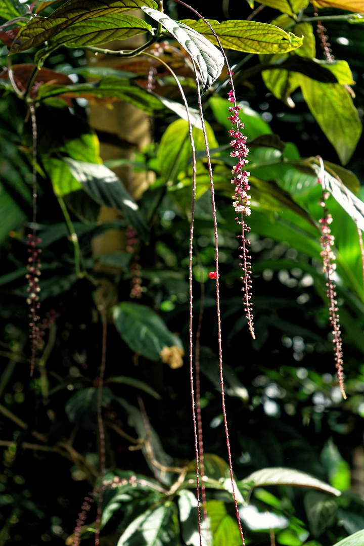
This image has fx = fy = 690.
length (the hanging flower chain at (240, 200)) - 24.3 cm
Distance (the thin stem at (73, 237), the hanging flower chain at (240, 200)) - 38.5 cm
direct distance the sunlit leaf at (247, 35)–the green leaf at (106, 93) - 27.8 cm
